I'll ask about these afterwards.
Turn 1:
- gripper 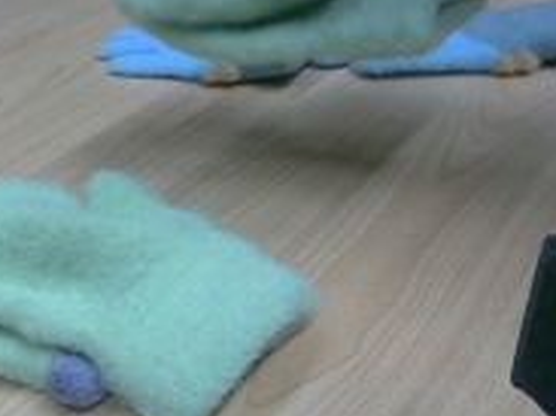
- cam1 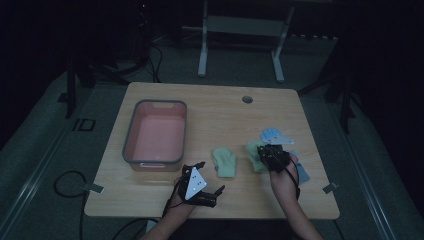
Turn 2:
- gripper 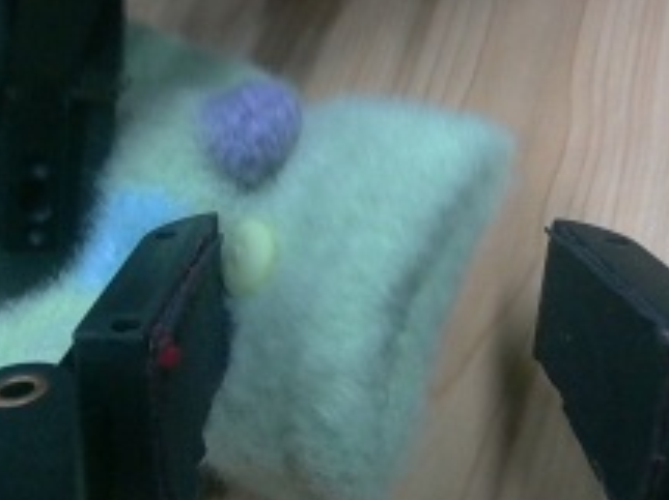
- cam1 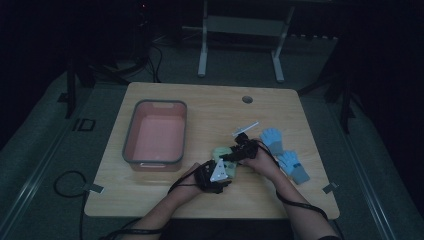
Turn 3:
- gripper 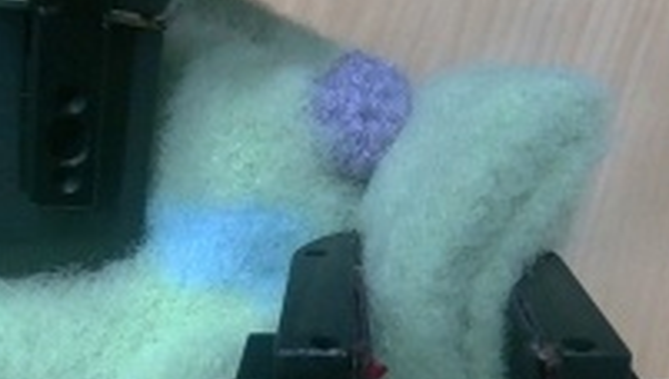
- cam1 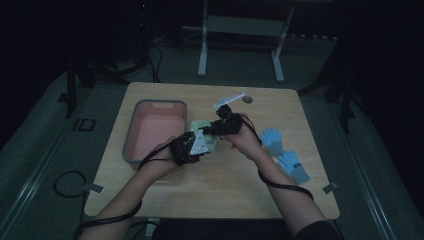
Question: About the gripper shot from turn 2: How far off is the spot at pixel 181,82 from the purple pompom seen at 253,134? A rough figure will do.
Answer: 1 in.

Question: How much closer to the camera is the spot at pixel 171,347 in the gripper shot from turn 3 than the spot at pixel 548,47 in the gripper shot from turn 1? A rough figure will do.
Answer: 9 in.

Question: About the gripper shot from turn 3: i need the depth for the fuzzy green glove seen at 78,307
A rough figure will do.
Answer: 4 in.

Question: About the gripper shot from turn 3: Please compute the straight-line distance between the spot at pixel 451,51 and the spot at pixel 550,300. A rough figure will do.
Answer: 9 in.

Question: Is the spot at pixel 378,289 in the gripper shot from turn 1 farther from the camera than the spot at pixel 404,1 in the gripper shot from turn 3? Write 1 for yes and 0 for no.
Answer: 0

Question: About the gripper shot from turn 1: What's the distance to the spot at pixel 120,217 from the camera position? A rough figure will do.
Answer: 8 in.

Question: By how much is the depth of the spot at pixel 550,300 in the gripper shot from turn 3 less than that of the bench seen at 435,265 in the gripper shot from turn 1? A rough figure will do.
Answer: 5 in.

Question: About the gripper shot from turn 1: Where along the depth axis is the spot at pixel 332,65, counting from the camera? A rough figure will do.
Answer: 14 in.

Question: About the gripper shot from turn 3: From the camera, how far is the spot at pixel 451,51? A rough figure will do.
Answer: 11 in.

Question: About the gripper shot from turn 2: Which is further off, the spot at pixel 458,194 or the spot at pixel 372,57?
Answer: The spot at pixel 372,57.

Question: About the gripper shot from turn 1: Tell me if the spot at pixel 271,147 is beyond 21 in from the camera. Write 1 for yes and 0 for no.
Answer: 0

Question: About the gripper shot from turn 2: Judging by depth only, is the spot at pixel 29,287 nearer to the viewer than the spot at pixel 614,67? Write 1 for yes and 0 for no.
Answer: 1

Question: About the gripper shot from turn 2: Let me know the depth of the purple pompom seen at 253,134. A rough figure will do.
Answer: 4 in.

